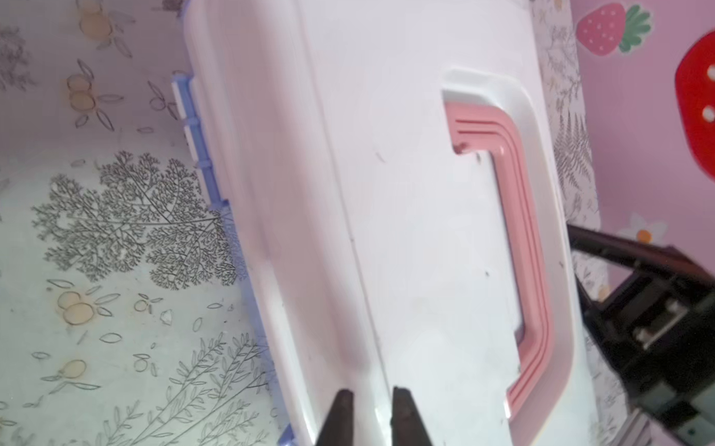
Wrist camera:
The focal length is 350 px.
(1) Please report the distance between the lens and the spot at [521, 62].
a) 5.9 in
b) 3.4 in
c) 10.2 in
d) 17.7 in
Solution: a
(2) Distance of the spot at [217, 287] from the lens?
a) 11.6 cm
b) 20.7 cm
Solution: b
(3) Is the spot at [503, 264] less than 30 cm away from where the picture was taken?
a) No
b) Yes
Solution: b
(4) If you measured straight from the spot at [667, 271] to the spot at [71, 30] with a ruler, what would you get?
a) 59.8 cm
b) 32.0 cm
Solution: b
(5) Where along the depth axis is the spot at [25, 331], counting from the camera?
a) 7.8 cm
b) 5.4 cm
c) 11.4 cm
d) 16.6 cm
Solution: d
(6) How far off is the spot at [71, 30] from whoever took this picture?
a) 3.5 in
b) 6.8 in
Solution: b
